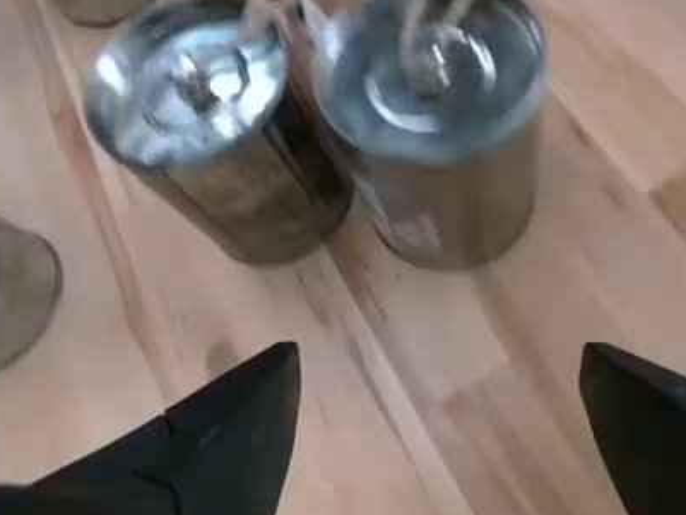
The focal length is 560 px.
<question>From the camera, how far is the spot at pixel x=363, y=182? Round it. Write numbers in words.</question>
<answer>Eight inches.</answer>
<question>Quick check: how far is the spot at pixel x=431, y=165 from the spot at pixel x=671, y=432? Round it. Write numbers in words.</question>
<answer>Four inches.</answer>
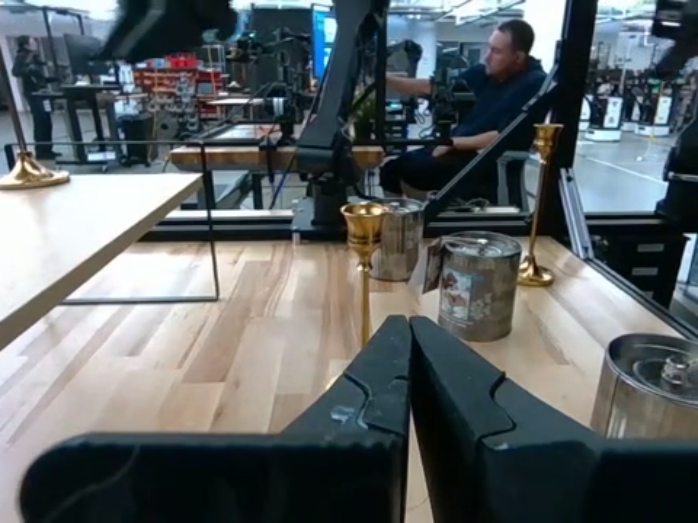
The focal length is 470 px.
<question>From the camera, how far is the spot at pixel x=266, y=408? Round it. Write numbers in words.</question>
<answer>Fifteen inches.</answer>
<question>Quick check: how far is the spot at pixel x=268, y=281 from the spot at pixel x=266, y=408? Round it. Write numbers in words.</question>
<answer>Ten inches.</answer>
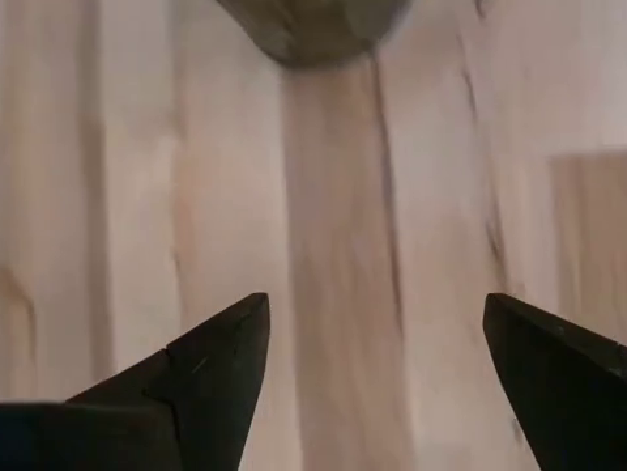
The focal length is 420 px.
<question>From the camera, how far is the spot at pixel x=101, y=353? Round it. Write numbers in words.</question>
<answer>Nine inches.</answer>
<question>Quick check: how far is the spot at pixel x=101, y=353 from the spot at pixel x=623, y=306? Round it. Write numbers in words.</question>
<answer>Nine inches.</answer>
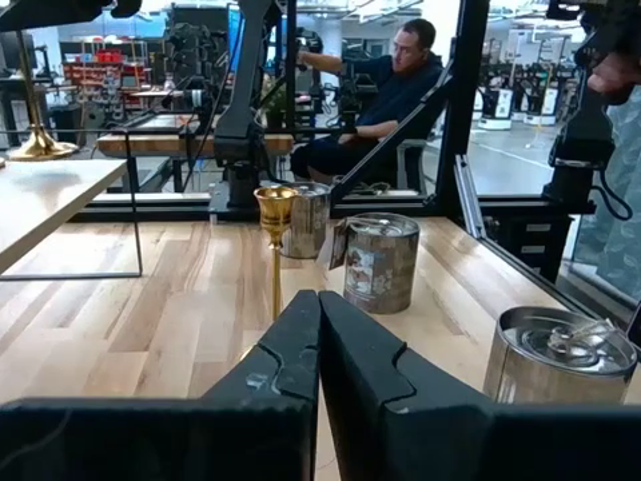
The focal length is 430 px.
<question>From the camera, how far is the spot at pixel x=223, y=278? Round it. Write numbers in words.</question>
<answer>Twenty-one inches.</answer>
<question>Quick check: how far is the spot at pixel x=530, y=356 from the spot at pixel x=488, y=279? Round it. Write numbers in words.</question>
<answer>Thirteen inches.</answer>
